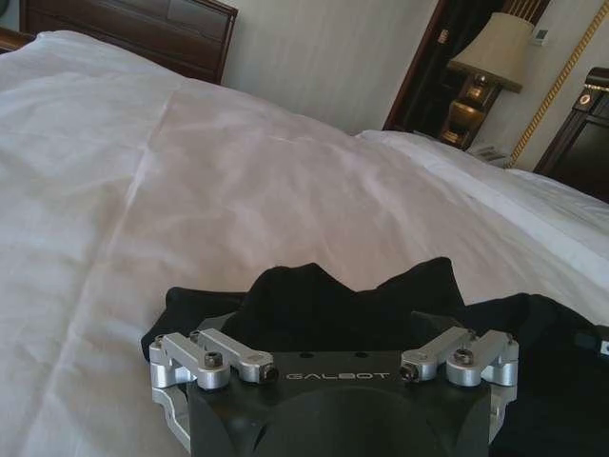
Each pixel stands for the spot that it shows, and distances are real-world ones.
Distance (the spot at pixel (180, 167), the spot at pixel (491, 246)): 0.519 meters
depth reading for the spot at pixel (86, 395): 0.178 meters
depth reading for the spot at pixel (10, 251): 0.243 meters
